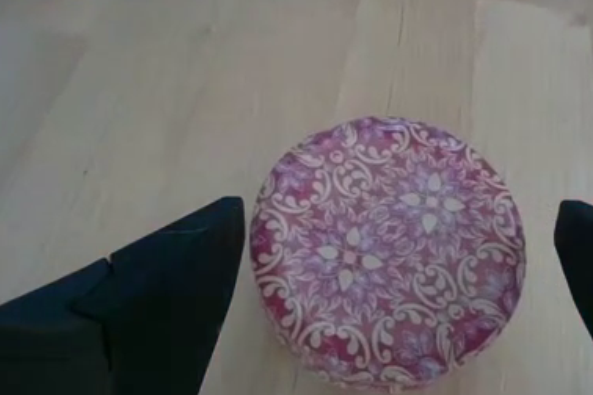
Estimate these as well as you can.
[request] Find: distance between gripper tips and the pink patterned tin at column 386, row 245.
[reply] about 0.6cm
